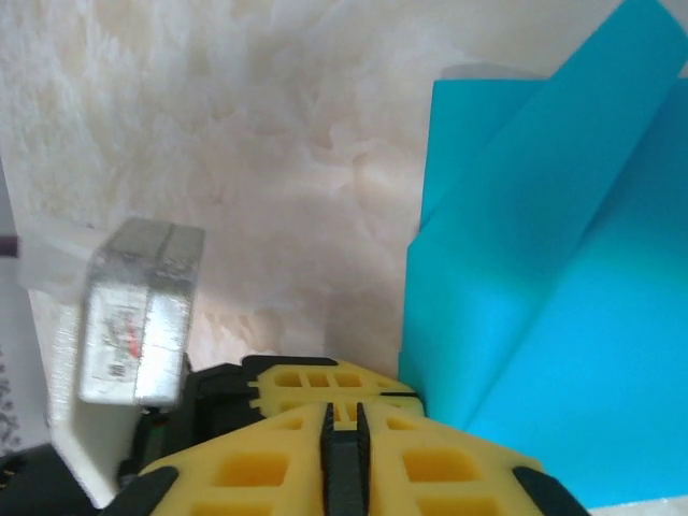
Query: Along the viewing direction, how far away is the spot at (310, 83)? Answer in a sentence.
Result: Measured from the camera, the spot at (310, 83) is 7 inches away.
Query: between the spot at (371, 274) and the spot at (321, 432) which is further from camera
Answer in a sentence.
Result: Seen from the camera, of the spot at (371, 274) and the spot at (321, 432) the further one is the spot at (371, 274).
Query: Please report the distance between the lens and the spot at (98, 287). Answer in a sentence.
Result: The distance between the lens and the spot at (98, 287) is 4 inches.
